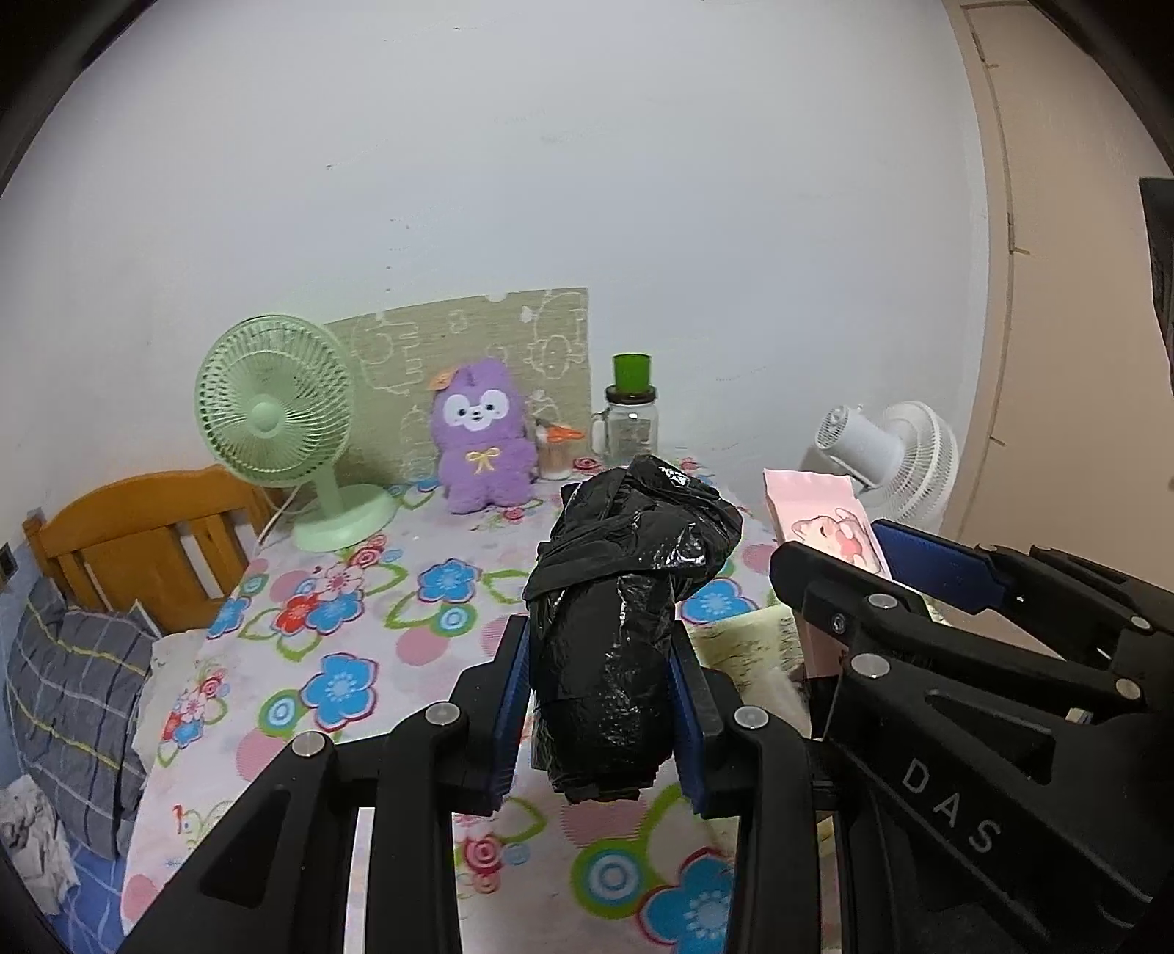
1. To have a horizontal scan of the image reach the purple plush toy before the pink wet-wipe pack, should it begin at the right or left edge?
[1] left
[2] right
[1] left
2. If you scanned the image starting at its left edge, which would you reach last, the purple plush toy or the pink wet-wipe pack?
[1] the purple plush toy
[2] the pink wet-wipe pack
[2] the pink wet-wipe pack
